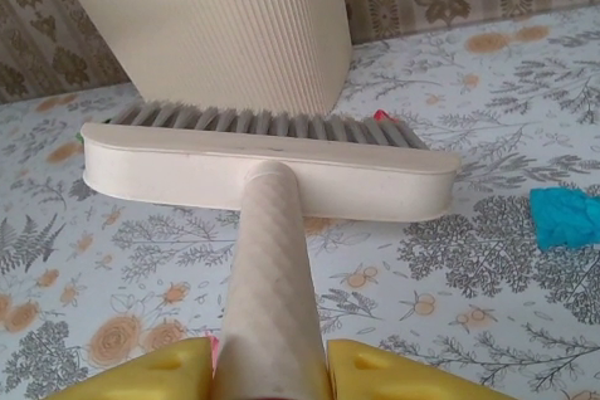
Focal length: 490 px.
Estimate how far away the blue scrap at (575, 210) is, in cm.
29.2
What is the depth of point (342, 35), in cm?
50.8
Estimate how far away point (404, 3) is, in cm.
56.7
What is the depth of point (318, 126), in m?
0.23
